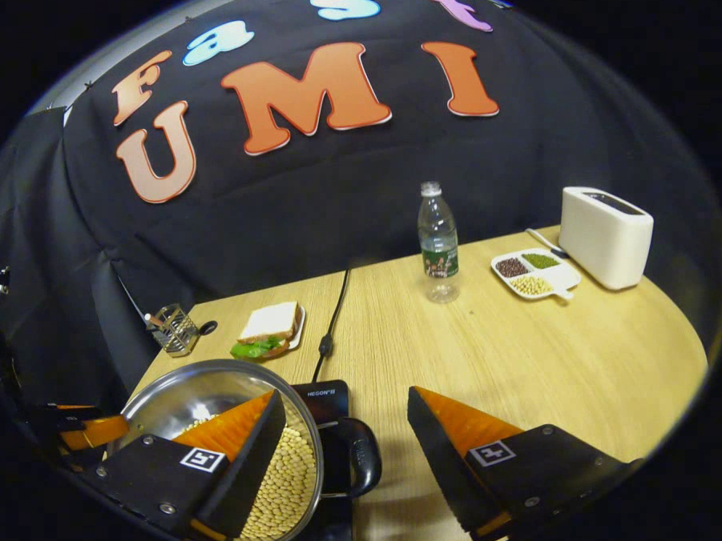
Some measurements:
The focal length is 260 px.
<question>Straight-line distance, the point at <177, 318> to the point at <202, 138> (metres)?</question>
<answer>It's about 0.48 m.</answer>
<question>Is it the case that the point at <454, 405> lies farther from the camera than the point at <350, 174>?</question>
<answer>no</answer>
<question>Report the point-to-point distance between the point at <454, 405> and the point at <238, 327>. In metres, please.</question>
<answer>roughly 0.49 m</answer>
